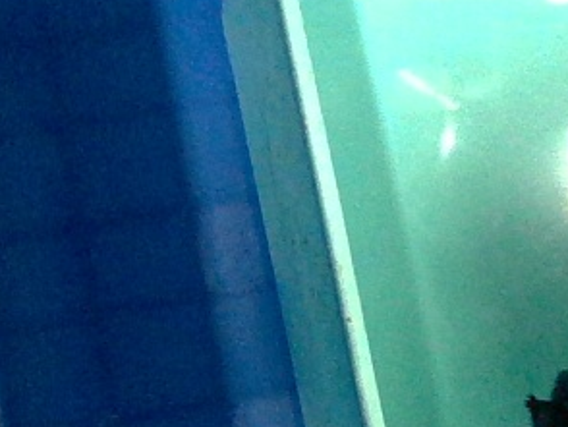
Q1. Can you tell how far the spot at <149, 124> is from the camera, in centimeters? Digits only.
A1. 25.4

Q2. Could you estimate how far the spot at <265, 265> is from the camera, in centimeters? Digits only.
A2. 25.6

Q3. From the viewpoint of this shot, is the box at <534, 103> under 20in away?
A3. Yes

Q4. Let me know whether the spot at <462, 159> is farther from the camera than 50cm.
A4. No

